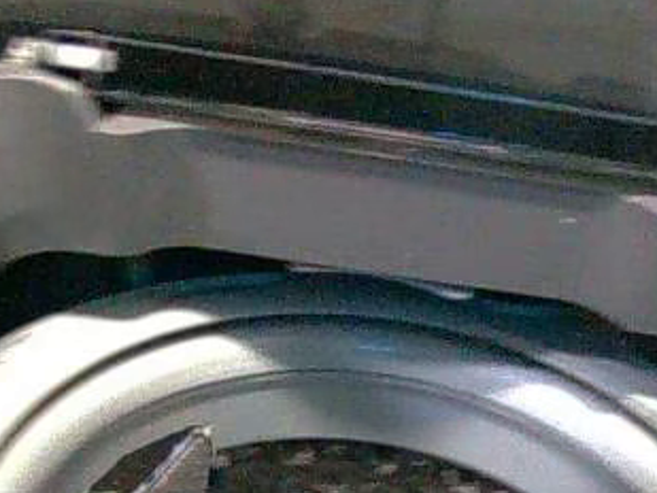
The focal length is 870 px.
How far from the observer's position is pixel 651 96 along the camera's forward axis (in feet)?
1.433

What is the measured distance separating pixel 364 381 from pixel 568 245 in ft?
0.535

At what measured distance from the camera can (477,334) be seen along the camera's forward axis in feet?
1.718

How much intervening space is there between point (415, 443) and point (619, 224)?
208 mm

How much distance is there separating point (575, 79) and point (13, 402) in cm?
31.8

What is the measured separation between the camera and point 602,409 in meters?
0.495

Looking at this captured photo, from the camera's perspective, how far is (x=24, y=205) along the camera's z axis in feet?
1.362

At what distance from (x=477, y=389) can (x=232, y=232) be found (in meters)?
0.186

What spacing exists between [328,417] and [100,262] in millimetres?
176

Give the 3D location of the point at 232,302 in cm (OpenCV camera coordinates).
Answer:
(-5.6, 3.4, 51.3)

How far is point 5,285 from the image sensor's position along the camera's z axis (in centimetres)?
42.8

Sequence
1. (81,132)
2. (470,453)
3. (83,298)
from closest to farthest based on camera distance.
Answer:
(81,132), (83,298), (470,453)

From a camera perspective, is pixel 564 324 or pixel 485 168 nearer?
pixel 485 168

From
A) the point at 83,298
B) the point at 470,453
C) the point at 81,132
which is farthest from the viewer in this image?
the point at 470,453

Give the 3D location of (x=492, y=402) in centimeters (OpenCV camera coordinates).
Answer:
(10.2, 9.7, 53.0)

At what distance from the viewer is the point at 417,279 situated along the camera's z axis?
460mm

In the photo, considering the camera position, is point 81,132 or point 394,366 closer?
point 81,132

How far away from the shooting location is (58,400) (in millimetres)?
441

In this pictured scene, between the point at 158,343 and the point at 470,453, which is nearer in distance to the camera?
the point at 158,343

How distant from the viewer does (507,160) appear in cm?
43.2

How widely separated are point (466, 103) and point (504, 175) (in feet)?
0.129

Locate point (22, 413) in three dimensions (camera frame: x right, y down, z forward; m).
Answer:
(-0.148, 0.081, 0.420)

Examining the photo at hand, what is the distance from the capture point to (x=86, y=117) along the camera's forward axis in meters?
0.412
